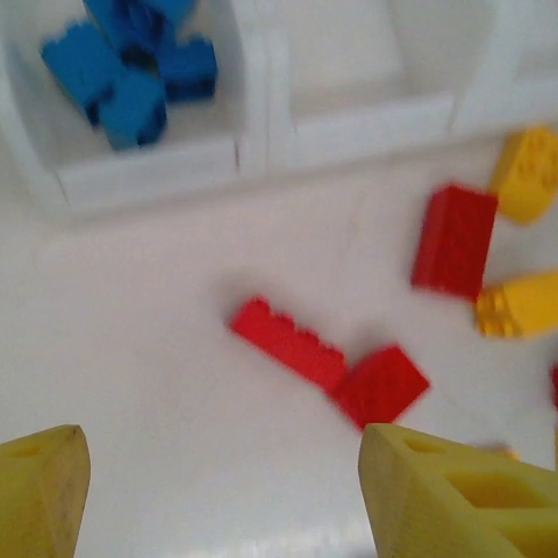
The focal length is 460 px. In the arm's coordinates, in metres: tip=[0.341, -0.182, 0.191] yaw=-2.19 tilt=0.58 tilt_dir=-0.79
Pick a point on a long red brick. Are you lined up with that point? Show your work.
Long red brick: pixel (291, 341)
Going straight down, the gripper lands at: (191, 374)
Error right in the image ~ 0.050 m
Error up in the image ~ 0.019 m
Image right, in the arm's axes = (cos(yaw), sin(yaw)) = (cos(-2.19), sin(-2.19)) = (-0.580, -0.814)
Image up, in the arm's axes = (-sin(yaw), cos(yaw)) = (0.814, -0.580)
Move = error right * image right + error up * image up = 0.050 * (-0.580, -0.814) + 0.019 * (0.814, -0.580) = (-0.014, -0.052) m
Target = tip + move = (0.341, -0.182) + (-0.014, -0.052) = (0.327, -0.234) m
Length of the move = sqrt((-0.014)**2 + (-0.052)**2) = 0.054 m
Lined up (within 0.02 m)? 0.054 >= 0.02, so no
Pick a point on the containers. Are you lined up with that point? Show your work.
Containers: pixel (157, 174)
Going straight down, the gripper lands at: (191, 374)
Error right in the image ~ -0.018 m
Error up in the image ~ 0.103 m
Image right, in the arm's axes = (cos(yaw), sin(yaw)) = (cos(-2.19), sin(-2.19)) = (-0.580, -0.814)
Image up, in the arm's axes = (-sin(yaw), cos(yaw)) = (0.814, -0.580)
Move = error right * image right + error up * image up = -0.018 * (-0.580, -0.814) + 0.103 * (0.814, -0.580) = (0.094, -0.045) m
Target = tip + move = (0.341, -0.182) + (0.094, -0.045) = (0.435, -0.227) m
Length of the move = sqrt(0.094**2 + (-0.045)**2) = 0.104 m
Lined up (within 0.02 m)? 0.104 >= 0.02, so no
